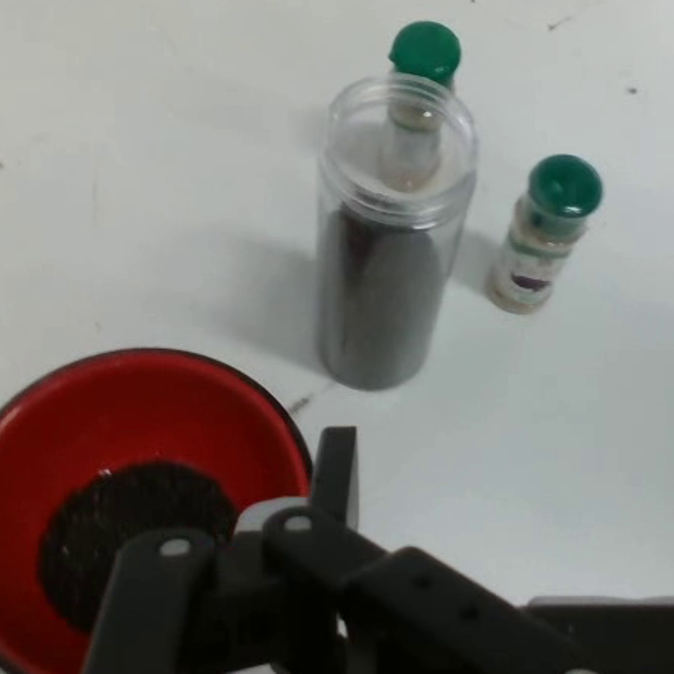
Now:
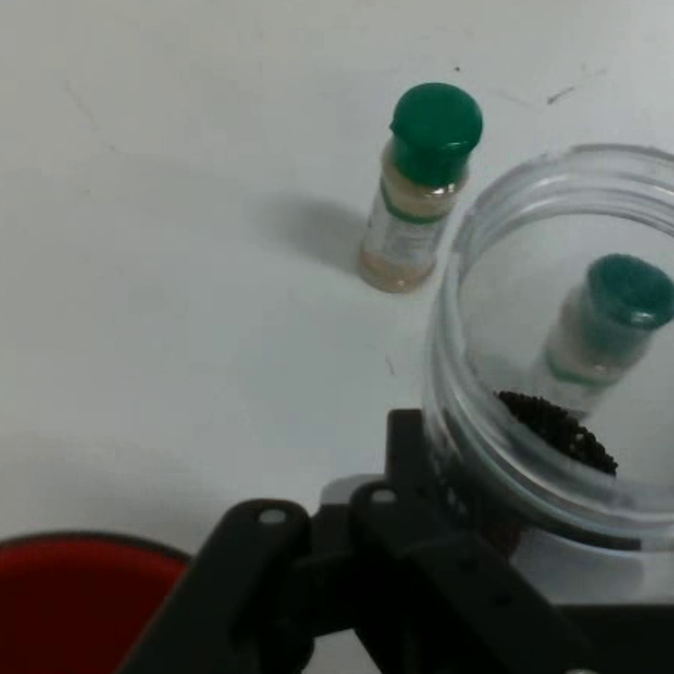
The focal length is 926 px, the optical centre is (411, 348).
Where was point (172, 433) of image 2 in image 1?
[231, 292]
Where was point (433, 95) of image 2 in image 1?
[422, 32]
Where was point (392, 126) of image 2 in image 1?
[390, 56]
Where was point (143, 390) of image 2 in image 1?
[210, 260]
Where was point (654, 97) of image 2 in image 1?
[644, 23]
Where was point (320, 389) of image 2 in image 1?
hidden
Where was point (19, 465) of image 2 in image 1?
[122, 310]
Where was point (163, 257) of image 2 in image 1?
[227, 159]
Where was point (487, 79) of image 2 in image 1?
[497, 9]
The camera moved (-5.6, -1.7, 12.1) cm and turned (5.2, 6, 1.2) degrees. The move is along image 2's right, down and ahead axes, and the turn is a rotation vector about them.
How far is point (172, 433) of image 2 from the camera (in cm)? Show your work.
Same point in image 1: (231, 292)
Lens distortion: small
With the camera's turn undone = (231, 292) rotated by (-5.2, -6, -1.2) degrees = (128, 381)
Parallax in y = 381 − 433 = -52 px
Pixels from centre = 381 − 348 = 33 px
Depth = (focal length × move down − pixels from centre × move ahead) / parallax = (926 × (-1.7) − 33 × 12.1) / (-52) = (-1574.2 − 399.3) / (-52) = -1973.5 / (-52) = 38.0 cm
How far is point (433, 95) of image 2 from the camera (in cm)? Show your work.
Same point in image 1: (422, 32)
Lens distortion: small
With the camera's turn undone = (422, 32) rotated by (-5.2, -6, -1.2) degrees = (320, 123)
Parallax in x = 320 − 433 = -113 px
Pixels from centre = 320 − 411 = -91 px
Depth = (focal length × move right − pixels from centre × move ahead) / parallax = (926 × (-5.6) − (-91) × 12.1) / (-113) = (-5185.6 − (-1101.1)) / (-113) = -4084.5 / (-113) = 36.1 cm
